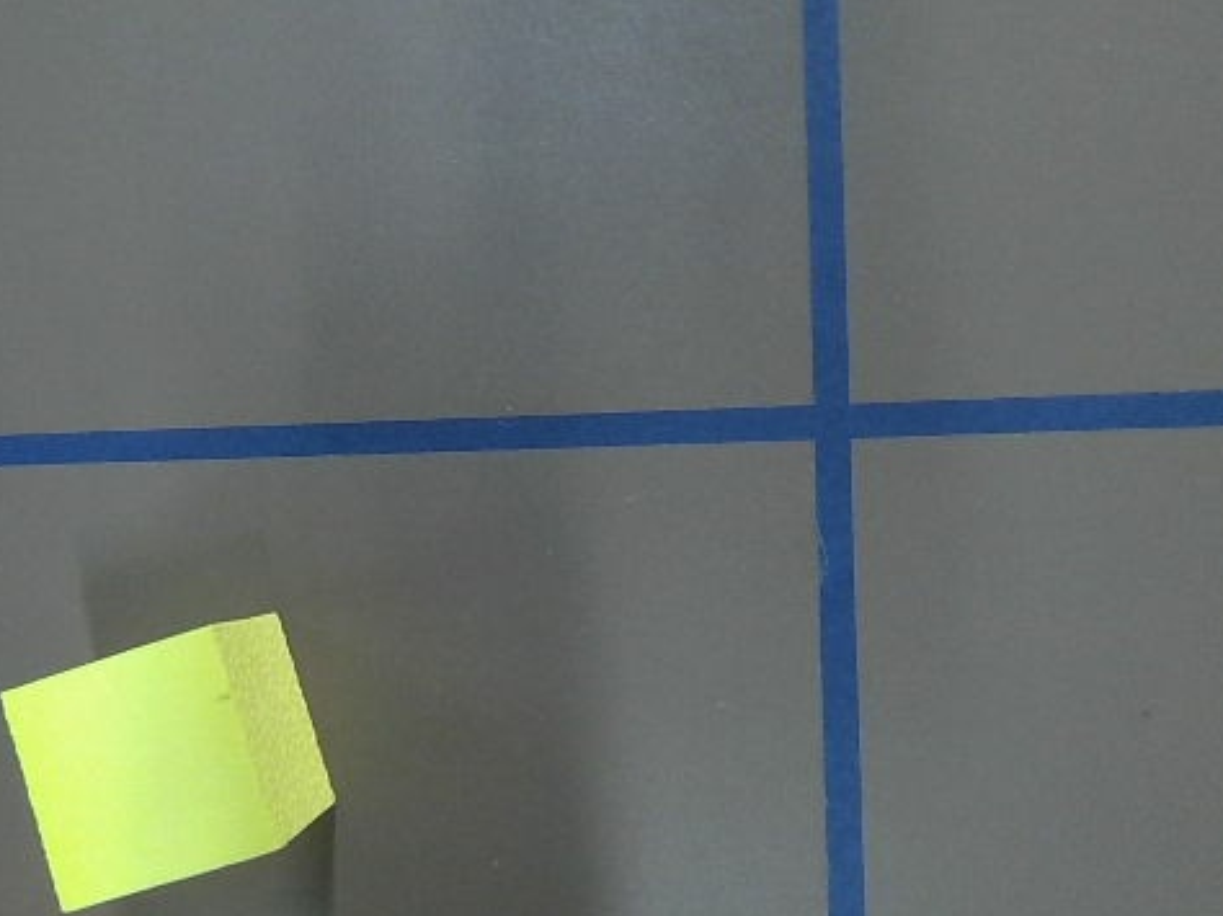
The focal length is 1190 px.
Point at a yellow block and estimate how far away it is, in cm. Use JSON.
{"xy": [169, 759], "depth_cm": 30.4}
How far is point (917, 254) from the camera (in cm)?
33.7
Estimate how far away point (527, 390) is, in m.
0.35
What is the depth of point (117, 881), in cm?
30.5
